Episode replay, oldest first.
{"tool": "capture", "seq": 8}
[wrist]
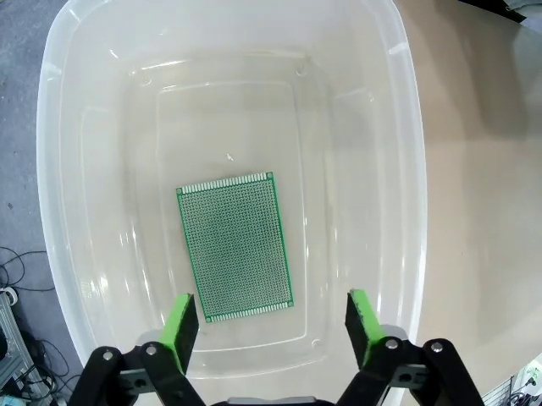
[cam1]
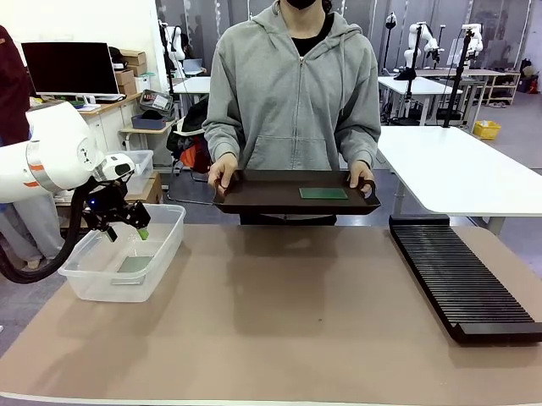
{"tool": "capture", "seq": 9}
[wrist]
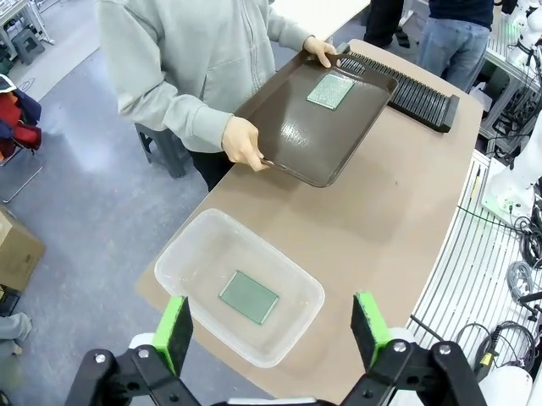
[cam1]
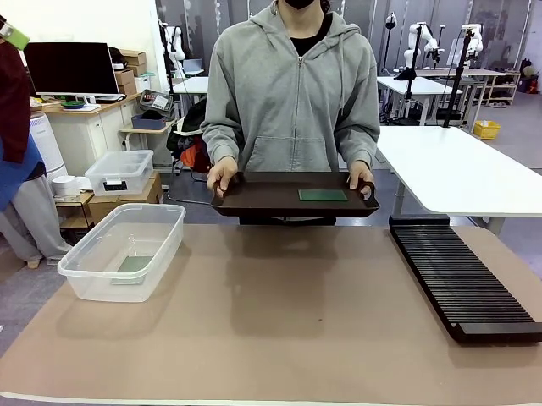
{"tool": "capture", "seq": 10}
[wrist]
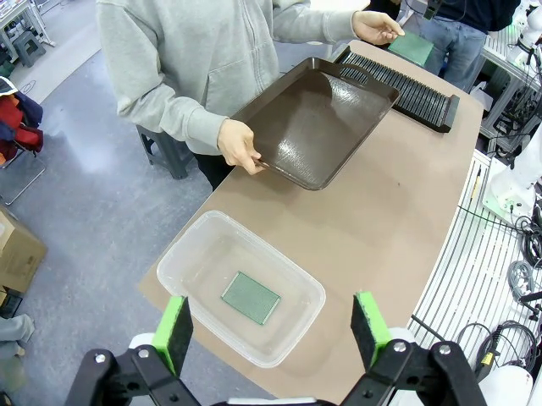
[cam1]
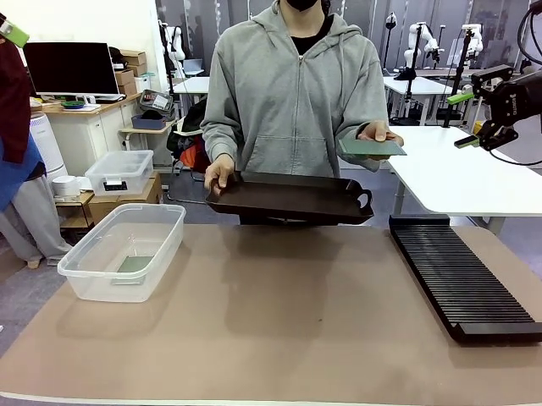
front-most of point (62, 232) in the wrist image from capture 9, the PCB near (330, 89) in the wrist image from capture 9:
the PCB near (330, 89) in the wrist image from capture 9
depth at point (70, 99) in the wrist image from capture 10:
2.30 m
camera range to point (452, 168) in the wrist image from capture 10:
0.82 m
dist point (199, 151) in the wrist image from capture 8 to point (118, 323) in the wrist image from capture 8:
0.17 m
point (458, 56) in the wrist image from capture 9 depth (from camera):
1.22 m
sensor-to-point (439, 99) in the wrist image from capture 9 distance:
0.91 m
